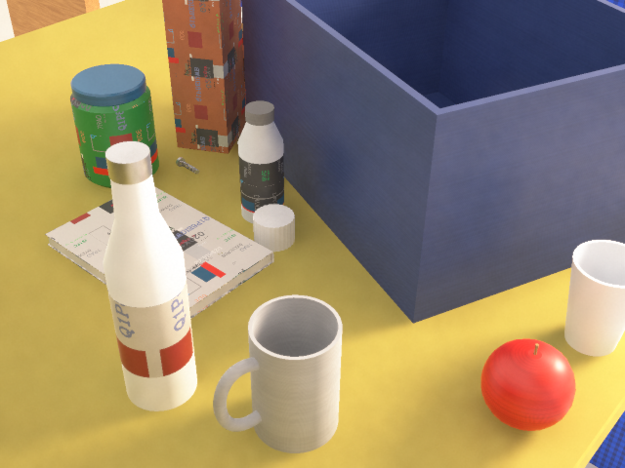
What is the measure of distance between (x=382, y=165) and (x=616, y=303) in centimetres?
23.3

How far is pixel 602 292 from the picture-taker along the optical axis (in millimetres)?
664

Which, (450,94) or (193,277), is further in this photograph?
(450,94)

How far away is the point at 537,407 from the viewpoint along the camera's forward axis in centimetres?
60.7

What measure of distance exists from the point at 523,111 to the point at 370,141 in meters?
0.142

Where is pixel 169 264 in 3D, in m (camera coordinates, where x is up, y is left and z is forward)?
(-0.023, 0.105, 0.586)

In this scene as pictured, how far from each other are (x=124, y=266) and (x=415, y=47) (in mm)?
631

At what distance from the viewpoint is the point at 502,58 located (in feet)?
3.240

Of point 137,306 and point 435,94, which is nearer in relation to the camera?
point 137,306

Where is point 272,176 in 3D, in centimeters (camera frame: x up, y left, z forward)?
(6.0, 4.2, 84.2)

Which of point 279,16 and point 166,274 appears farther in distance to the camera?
point 279,16

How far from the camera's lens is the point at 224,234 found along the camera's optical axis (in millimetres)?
835

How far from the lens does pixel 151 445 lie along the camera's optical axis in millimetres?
632

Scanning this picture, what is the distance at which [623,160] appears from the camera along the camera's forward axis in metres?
0.760

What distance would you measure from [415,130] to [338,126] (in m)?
0.144

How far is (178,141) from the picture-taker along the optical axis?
1.001 m

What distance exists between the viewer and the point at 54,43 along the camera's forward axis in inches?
49.86
